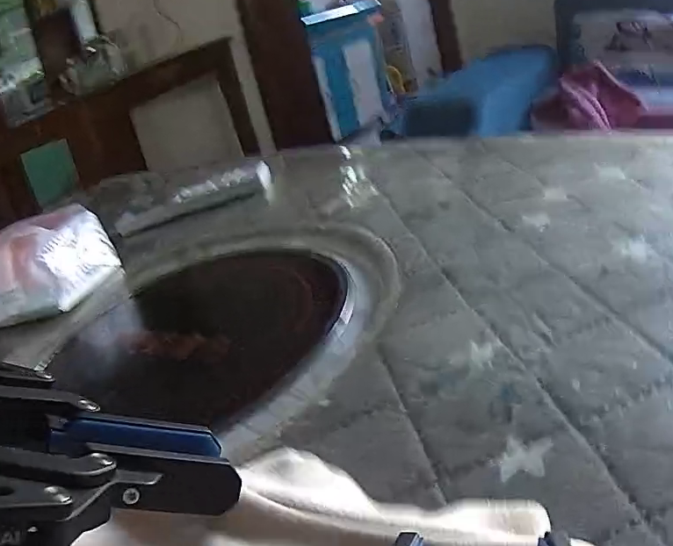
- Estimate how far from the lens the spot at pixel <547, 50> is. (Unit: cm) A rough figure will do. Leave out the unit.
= 166
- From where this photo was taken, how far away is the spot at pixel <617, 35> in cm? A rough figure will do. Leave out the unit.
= 153
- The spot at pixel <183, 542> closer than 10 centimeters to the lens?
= No.
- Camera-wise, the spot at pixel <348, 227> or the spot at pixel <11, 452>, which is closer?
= spot at pixel <11, 452>
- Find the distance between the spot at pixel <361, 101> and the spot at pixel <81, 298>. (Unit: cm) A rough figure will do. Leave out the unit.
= 313
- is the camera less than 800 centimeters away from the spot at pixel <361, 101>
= Yes.
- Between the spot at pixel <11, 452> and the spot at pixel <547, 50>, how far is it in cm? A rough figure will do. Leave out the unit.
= 177
